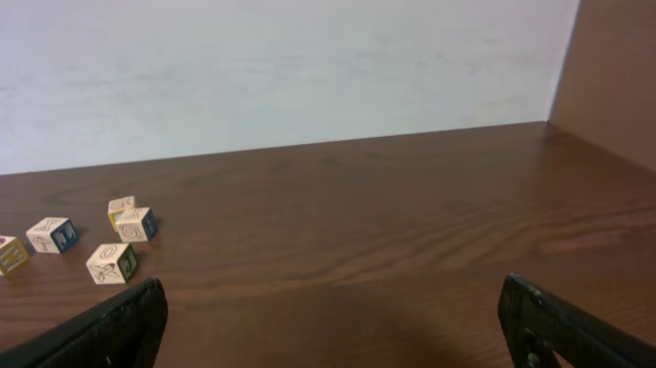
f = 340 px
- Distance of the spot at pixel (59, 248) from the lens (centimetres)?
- It's 37.5cm away.
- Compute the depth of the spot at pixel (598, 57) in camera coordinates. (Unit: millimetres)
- Approximately 559mm.
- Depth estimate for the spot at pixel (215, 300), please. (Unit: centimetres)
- I'd say 31.6cm.
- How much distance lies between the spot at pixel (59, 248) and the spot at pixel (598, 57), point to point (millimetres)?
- 827mm
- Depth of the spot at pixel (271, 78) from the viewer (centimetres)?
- It's about 55.3cm away.
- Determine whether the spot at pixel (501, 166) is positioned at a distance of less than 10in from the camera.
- no
